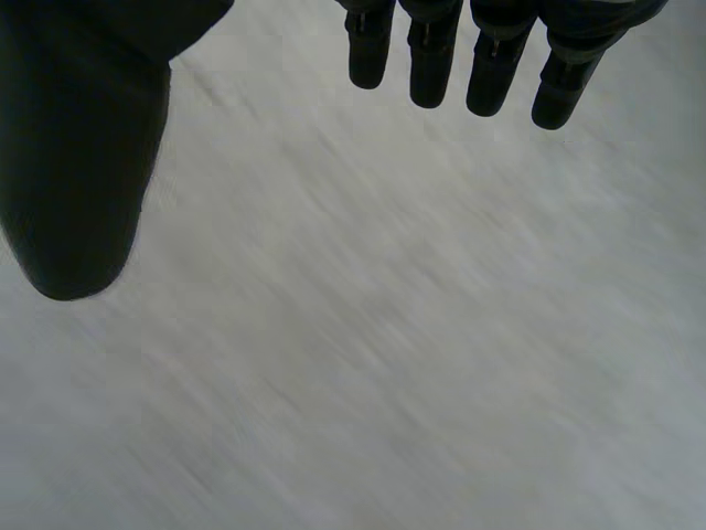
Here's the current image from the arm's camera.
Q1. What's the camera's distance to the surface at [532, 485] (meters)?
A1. Somewhere near 0.716 m.

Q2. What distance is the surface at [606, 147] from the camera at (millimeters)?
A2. It's 796 mm away.

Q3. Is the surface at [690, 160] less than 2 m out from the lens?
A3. Yes

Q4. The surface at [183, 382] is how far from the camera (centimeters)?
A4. Close to 54.4 cm.

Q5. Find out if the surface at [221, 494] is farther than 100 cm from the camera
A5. No

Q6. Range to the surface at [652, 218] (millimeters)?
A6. 830 mm, roughly.

